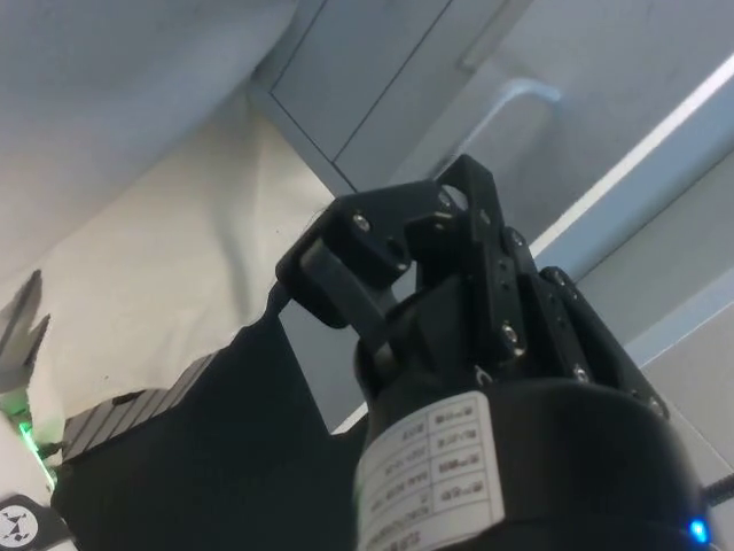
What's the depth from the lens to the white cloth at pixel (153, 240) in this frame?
From the viewpoint of this photo, the white cloth at pixel (153, 240) is 64.5 cm away.
